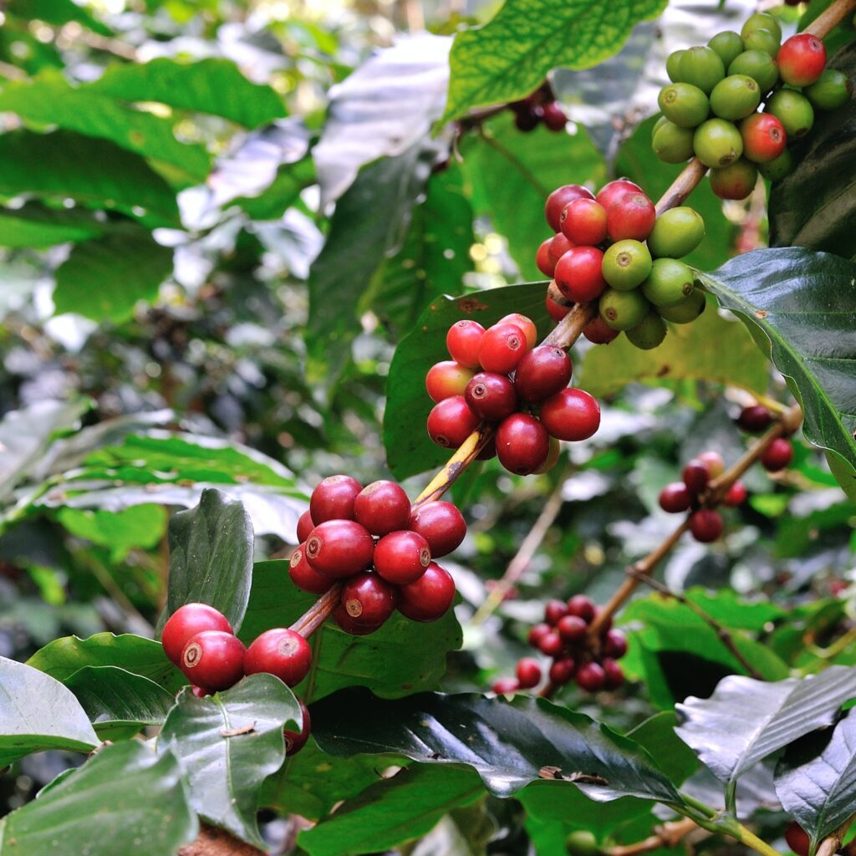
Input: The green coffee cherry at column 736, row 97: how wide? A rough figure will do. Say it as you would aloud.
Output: thirteen millimetres
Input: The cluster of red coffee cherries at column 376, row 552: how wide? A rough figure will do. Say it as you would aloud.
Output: thirty-four millimetres
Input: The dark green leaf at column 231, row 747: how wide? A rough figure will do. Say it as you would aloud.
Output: twenty-nine millimetres
